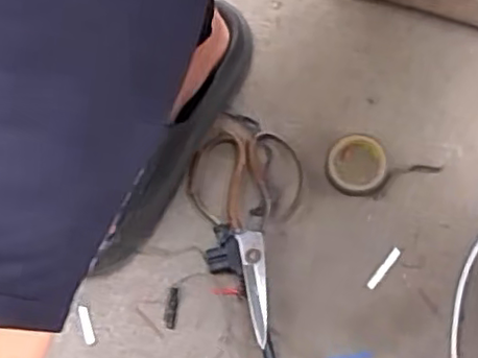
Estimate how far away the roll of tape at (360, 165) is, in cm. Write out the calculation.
Edge pixels: (324, 165), (389, 165)
Real span: about 6.3 cm
Span in the image = 389 - 324 = 65 px
Focal length: about 660 px
Depth = focal length * real span / span in the image = 660 * 6.3 / 65 = 64.0 cm
